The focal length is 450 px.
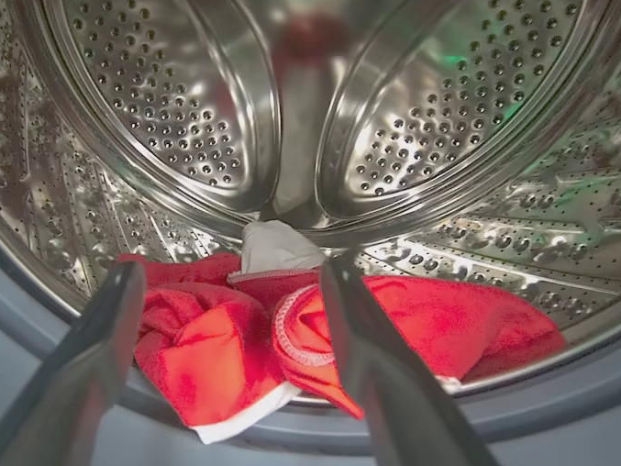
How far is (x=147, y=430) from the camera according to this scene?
0.671 ft

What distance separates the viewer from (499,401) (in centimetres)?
21.1

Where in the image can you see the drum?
(157, 91)

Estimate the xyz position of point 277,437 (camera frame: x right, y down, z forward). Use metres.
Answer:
(-0.017, 0.101, 0.226)

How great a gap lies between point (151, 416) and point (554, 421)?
171mm

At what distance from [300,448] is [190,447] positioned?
0.174ft

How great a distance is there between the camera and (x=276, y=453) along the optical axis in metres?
0.220

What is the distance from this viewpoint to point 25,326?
0.187 metres

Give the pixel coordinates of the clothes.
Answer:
[212,338]

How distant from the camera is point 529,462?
193 mm

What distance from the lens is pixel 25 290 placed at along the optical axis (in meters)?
0.193

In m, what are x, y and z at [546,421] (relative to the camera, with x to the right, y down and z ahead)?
(0.092, 0.074, 0.196)

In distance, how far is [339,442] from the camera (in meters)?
0.225

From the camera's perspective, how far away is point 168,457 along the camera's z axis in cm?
20.1

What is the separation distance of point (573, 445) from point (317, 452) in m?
0.105
